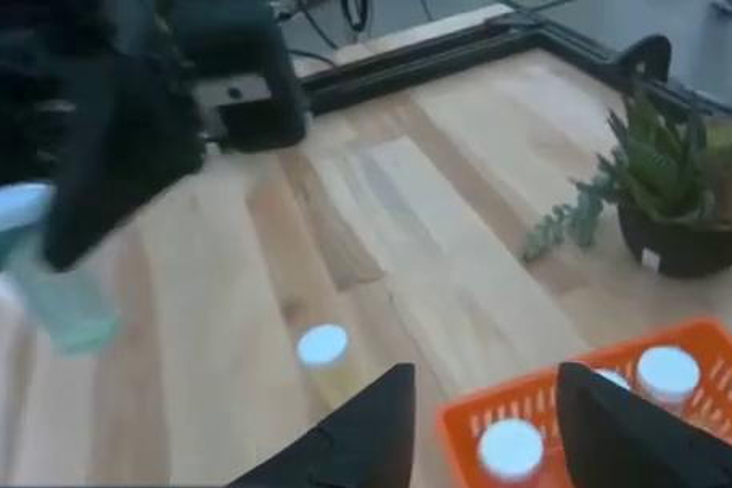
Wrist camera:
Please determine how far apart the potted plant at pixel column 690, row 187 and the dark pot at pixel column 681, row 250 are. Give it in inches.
Somewhere around 2 in.
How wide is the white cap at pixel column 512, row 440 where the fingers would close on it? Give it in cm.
About 3 cm across.
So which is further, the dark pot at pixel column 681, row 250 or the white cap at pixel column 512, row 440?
The more distant is the dark pot.
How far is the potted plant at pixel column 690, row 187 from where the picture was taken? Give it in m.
The depth is 0.30 m.
